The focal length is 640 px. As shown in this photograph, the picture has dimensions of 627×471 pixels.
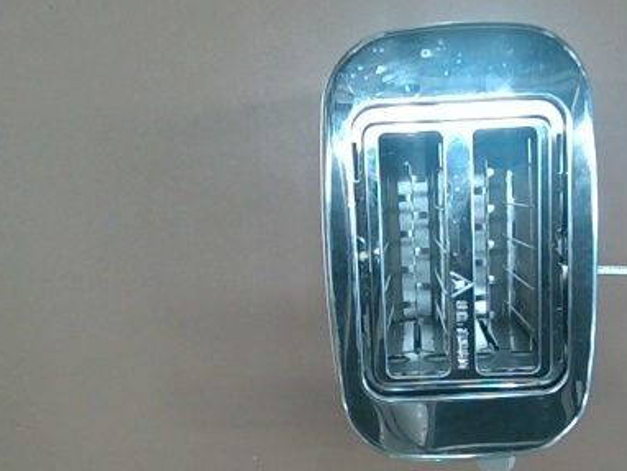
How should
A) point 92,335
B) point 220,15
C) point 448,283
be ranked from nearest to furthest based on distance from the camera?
point 448,283 < point 220,15 < point 92,335

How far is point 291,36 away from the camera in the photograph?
538 mm

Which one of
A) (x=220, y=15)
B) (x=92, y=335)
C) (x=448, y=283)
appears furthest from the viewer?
(x=92, y=335)

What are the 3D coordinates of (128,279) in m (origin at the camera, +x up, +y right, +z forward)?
(-0.040, -0.159, 0.572)

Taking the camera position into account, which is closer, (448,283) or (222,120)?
(448,283)

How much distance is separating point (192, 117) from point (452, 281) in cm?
29.5

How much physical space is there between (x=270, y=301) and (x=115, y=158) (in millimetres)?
177

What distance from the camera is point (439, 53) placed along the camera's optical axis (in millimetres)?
345

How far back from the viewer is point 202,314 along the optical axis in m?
0.565

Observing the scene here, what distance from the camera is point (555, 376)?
350 mm

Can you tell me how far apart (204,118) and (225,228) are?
3.65 inches

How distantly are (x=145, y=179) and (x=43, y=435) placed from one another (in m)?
0.254

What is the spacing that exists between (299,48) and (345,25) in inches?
1.64

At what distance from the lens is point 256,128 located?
0.547 metres

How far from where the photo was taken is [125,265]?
572 millimetres

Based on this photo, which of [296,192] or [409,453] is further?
[296,192]

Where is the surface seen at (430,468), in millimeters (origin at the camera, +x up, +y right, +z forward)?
(-209, 105, 548)

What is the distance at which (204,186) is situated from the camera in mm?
557

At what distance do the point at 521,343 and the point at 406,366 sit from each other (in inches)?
3.32

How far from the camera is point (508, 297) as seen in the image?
430mm

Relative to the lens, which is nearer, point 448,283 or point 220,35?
point 448,283

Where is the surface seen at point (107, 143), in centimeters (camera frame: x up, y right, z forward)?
(7.6, -17.1, 56.6)

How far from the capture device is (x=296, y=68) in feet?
1.768
